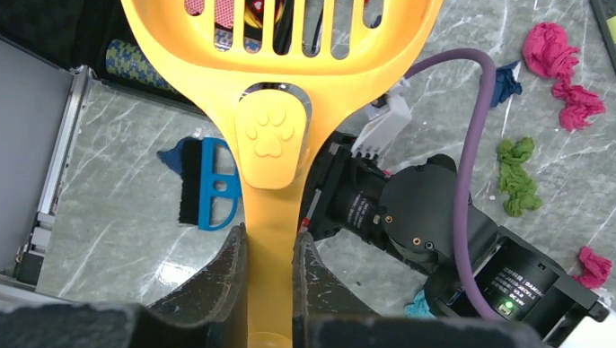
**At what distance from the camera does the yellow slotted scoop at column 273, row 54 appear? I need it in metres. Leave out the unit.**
0.141

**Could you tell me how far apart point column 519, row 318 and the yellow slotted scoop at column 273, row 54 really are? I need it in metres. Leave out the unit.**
0.240

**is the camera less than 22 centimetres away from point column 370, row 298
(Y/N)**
N

